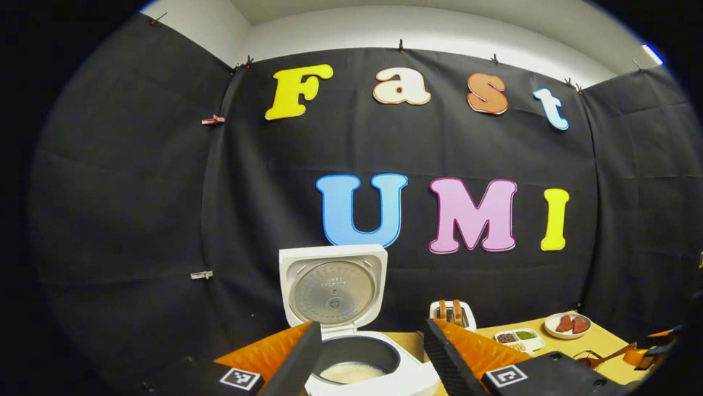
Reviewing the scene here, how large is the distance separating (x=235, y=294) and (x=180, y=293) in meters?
0.263

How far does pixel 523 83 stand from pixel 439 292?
3.666 feet

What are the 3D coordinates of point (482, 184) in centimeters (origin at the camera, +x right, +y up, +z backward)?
(47.5, 6.5, -75.1)

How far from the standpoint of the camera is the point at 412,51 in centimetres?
82.5

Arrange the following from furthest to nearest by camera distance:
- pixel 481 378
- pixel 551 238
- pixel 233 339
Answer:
pixel 233 339 → pixel 551 238 → pixel 481 378

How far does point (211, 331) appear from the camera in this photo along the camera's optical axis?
69.9 cm

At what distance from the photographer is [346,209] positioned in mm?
833

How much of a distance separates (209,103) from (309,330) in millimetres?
1142

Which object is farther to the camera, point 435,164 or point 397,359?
point 435,164

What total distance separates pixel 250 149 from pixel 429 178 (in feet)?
2.374

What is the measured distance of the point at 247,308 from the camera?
2.723 ft

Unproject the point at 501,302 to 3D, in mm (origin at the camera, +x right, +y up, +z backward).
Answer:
(559, -432, -653)

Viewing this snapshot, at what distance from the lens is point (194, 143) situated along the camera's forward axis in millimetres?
791

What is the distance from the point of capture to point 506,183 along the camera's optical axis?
28.74 inches

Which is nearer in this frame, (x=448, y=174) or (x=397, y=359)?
(x=397, y=359)

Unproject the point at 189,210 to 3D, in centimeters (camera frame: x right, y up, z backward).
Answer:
(-64.4, -3.9, -75.8)

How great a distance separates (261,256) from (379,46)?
3.946 feet

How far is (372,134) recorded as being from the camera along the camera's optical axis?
85.5cm

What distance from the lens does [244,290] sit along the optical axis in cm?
83.5

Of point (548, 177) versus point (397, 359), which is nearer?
point (397, 359)

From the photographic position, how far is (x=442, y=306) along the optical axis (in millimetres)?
514

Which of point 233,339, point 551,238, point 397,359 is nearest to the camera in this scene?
point 397,359

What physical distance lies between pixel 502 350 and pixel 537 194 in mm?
904
